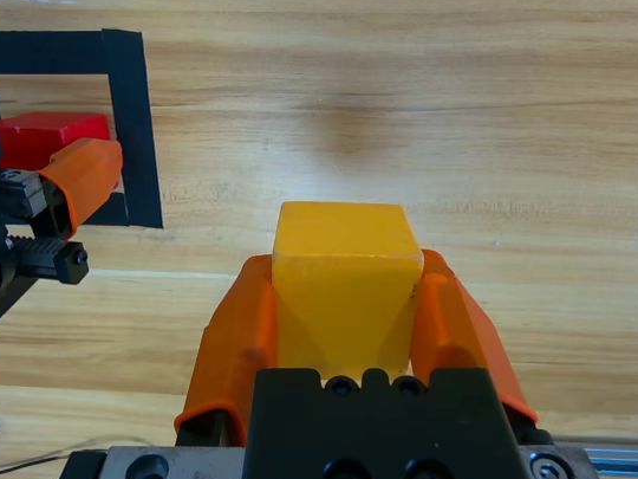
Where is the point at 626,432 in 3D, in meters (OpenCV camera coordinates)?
(0.204, 0.128, 0.302)

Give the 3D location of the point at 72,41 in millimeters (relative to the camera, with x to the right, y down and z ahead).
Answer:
(-122, -98, 228)

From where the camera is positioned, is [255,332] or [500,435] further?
[255,332]

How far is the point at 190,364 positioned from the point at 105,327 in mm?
58

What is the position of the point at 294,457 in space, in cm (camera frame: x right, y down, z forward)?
(-0.4, 3.2, 6.7)

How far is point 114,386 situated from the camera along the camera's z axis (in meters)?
0.310

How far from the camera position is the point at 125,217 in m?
0.262

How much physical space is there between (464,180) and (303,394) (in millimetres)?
193

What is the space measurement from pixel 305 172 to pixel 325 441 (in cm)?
18.9

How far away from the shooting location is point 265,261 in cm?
13.7

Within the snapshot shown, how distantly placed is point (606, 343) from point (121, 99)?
31.0cm

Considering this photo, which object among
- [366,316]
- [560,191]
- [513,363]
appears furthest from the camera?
[513,363]

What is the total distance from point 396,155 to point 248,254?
10.0cm

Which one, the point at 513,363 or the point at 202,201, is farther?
the point at 513,363

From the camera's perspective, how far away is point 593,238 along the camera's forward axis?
0.252 metres

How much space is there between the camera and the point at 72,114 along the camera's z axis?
23.6cm

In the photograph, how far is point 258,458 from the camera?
0.219ft

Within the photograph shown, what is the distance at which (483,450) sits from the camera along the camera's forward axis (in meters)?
0.068

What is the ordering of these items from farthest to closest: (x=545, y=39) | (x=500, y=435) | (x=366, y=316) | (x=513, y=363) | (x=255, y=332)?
1. (x=513, y=363)
2. (x=545, y=39)
3. (x=366, y=316)
4. (x=255, y=332)
5. (x=500, y=435)

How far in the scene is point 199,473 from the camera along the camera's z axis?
2.90 inches

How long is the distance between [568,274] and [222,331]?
0.225m

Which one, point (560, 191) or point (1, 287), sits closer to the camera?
point (1, 287)

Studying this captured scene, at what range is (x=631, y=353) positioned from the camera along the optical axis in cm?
27.8
